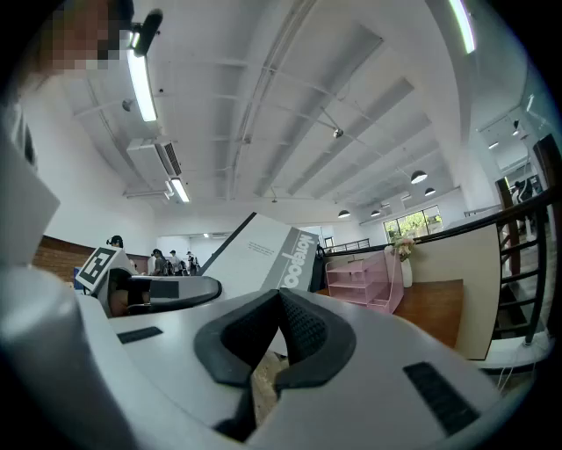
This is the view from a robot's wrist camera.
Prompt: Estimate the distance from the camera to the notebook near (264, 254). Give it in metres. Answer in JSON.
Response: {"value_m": 0.20}

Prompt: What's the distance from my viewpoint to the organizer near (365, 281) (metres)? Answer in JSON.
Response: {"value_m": 0.53}

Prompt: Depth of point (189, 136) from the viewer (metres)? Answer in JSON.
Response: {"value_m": 2.15}

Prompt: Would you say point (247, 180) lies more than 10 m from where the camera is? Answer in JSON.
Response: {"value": false}

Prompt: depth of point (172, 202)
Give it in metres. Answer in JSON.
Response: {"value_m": 4.35}

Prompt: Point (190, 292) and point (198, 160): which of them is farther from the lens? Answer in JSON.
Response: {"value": "point (198, 160)"}

